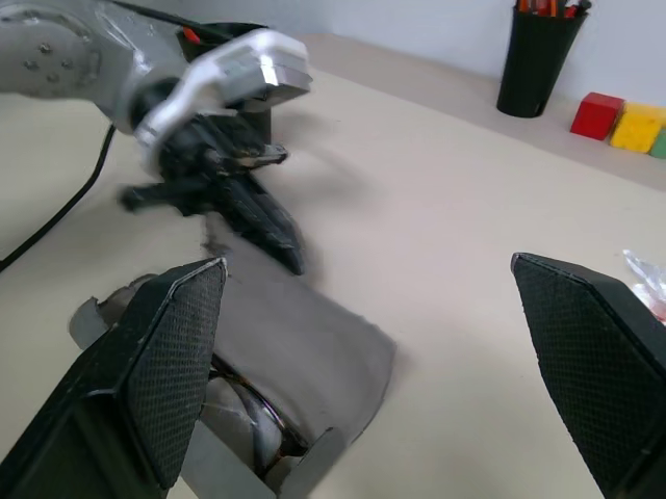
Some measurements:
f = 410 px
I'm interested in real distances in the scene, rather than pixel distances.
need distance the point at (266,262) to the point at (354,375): Around 3.9 inches.
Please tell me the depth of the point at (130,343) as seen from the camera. Around 2.4 inches.
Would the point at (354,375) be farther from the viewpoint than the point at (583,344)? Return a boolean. True
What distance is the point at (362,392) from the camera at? Around 8.5 inches.
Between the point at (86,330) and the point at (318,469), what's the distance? Around 5.3 inches.
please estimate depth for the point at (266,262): Around 11.0 inches.
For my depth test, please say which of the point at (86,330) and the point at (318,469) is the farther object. The point at (86,330).
